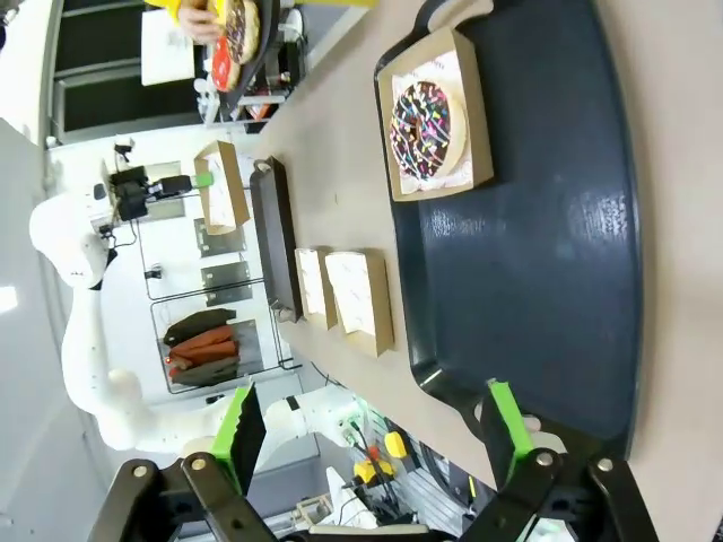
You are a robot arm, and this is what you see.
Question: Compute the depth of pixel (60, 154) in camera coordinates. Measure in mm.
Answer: 3363 millimeters.

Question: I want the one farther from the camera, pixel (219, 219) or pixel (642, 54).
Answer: Pixel (219, 219).

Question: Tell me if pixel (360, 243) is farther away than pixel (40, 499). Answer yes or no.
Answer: No.

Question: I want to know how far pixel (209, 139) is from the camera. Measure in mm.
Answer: 4095 millimeters.

